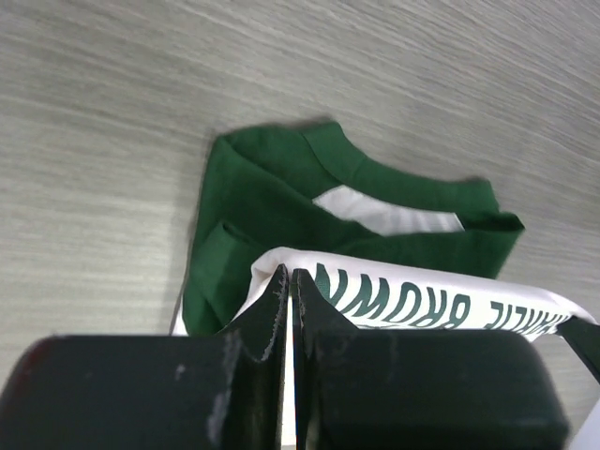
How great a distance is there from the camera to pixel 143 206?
0.711 feet

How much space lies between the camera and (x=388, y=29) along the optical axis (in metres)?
0.232

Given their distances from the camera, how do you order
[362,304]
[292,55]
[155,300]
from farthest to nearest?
[155,300]
[292,55]
[362,304]

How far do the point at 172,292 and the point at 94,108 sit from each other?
0.120m

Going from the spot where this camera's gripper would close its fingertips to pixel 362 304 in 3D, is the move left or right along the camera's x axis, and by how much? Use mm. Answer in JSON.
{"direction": "right", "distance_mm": 31}

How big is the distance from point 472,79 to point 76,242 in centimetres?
28.9

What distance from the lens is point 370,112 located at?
0.249 meters

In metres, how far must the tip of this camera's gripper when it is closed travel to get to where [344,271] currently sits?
0.028

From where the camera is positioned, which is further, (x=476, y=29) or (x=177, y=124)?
(x=476, y=29)

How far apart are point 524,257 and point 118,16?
400mm

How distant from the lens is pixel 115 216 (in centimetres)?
21.3

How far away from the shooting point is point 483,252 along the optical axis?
31.6cm

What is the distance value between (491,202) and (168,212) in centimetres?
26.6

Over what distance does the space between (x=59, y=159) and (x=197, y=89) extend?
0.268 feet

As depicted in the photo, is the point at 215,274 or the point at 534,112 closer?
the point at 215,274

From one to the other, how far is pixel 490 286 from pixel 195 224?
0.593 ft

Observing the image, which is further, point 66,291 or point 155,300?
point 155,300

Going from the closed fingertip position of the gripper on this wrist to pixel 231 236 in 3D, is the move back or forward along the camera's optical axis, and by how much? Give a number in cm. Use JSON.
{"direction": "forward", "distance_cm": 7.2}

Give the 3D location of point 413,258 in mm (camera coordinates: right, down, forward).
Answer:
(92, 25, 299)

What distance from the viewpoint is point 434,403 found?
0.030 m

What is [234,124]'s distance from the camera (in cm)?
21.9

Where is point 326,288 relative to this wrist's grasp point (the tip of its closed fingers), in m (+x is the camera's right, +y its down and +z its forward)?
(0.014, 0.008, 0.009)

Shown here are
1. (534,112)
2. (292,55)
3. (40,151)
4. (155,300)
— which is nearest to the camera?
(40,151)

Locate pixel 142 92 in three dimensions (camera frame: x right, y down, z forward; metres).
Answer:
(-0.084, -0.072, 0.195)

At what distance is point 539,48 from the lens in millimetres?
284

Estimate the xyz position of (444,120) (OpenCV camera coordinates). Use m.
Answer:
(0.108, -0.080, 0.275)

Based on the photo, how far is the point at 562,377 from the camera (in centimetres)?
51.4
